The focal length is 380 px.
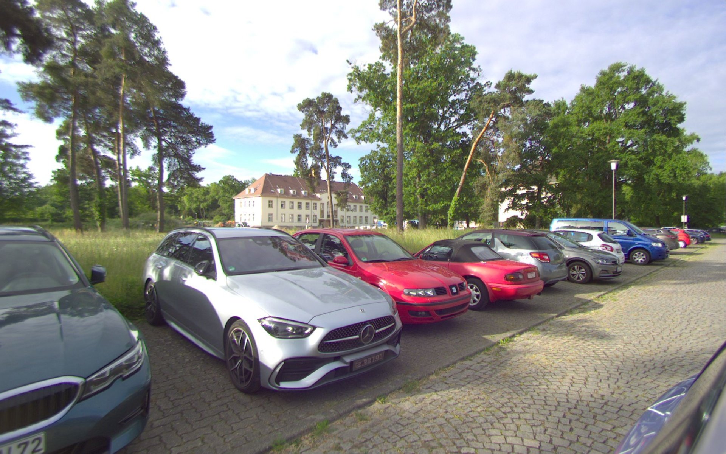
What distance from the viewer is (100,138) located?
4682 centimetres

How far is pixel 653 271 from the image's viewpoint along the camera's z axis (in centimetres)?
1340

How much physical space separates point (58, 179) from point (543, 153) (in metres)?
61.9

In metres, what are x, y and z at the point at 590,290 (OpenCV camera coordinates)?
(5.63, 1.59, 9.10)

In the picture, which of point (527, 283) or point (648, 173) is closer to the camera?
point (527, 283)

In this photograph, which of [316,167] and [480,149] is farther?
[316,167]

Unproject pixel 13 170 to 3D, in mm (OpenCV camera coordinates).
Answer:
(-68491, -9865, 74486)

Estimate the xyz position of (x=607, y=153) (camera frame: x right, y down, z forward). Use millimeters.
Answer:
(37689, -10059, 56792)

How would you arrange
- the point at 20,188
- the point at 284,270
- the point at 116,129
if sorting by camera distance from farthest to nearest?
1. the point at 20,188
2. the point at 116,129
3. the point at 284,270

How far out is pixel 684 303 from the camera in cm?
744

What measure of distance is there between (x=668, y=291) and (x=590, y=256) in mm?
1959

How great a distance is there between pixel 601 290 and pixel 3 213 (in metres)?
102

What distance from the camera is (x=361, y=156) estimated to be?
3068 inches

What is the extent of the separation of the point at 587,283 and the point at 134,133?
1927 inches

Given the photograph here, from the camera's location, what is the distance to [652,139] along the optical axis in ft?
176

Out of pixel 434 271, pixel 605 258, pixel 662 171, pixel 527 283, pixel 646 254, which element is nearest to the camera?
pixel 434 271

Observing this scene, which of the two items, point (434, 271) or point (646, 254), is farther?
point (646, 254)

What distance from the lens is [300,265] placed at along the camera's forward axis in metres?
4.81

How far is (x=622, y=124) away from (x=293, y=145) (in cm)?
4943

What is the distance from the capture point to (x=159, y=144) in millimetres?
40526

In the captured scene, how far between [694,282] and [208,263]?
12330mm

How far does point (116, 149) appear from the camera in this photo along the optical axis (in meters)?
39.6

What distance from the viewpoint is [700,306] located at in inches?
280
